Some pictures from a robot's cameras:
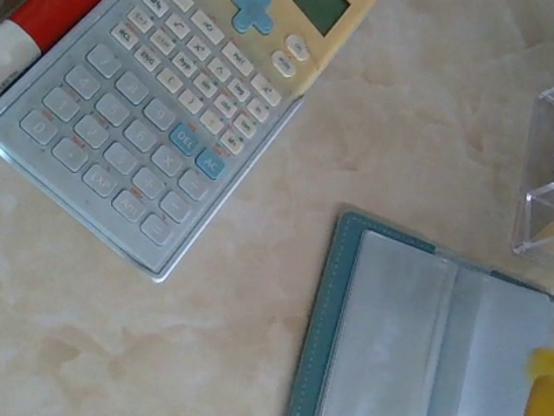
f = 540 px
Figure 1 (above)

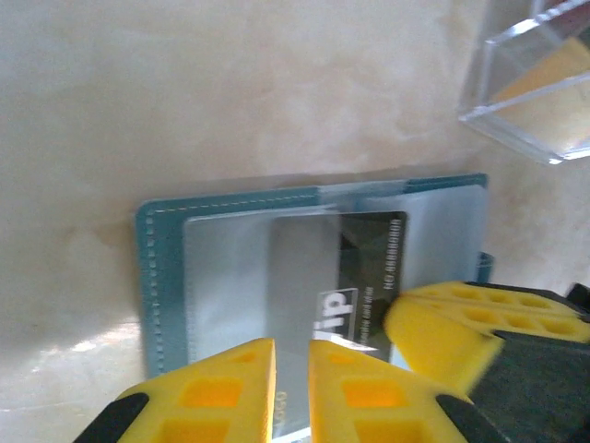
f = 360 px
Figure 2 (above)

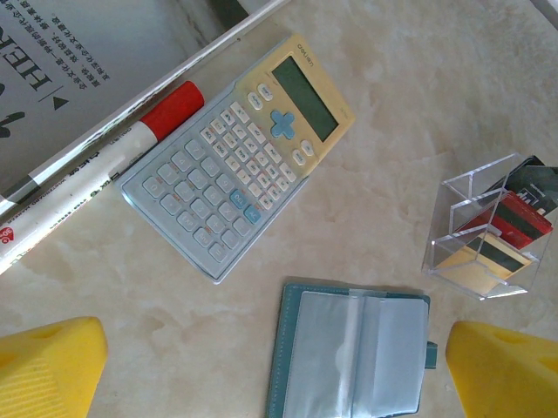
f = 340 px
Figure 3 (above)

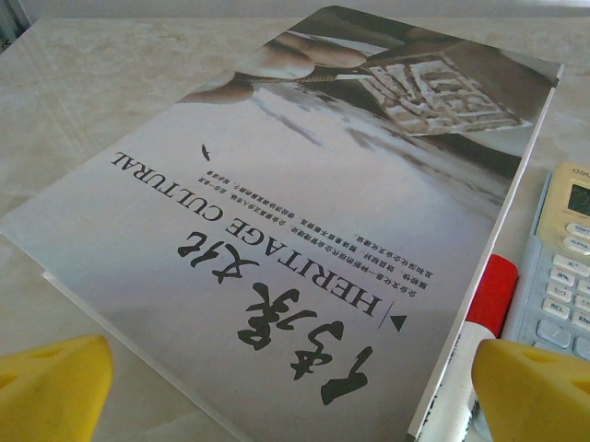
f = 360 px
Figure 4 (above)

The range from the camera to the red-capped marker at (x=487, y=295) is one hundred fifty-two millimetres.
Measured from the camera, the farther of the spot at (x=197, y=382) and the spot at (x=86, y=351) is the spot at (x=197, y=382).
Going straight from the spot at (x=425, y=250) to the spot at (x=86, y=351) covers one hundred fourteen millimetres.
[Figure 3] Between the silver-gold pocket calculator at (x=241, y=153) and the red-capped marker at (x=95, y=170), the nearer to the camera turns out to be the red-capped marker.
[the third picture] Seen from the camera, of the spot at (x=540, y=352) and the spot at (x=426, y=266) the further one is the spot at (x=426, y=266).
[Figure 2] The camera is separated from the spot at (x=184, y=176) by one hundred one millimetres.
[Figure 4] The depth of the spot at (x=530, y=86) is two hundred nine millimetres.
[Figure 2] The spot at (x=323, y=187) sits one hundred twenty-six millimetres from the camera.
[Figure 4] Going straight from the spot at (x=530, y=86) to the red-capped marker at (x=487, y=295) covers one hundred thirty-seven millimetres.
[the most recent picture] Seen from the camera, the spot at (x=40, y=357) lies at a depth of seventy-eight millimetres.
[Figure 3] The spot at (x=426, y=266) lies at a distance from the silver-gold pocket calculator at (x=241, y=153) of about two hundred fourteen millimetres.
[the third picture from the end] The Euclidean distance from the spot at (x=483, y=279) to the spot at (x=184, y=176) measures one hundred sixty-four millimetres.
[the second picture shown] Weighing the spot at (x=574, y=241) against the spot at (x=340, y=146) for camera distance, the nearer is the spot at (x=340, y=146).
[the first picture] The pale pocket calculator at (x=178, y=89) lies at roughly one hundred ninety-five millimetres from the camera.
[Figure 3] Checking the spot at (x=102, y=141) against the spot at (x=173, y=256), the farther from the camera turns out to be the spot at (x=173, y=256).
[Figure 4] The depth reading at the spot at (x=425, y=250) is one hundred thirty-seven millimetres.
